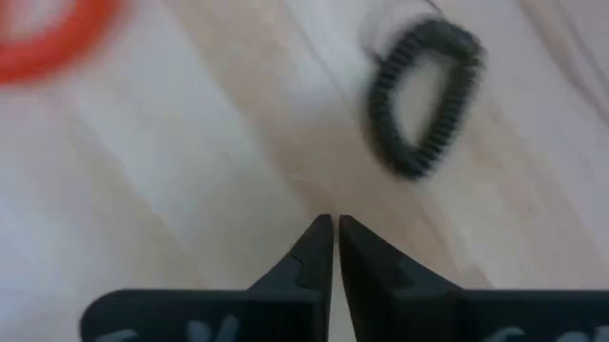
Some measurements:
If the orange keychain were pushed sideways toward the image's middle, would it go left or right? right
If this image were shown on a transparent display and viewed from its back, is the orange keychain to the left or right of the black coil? right
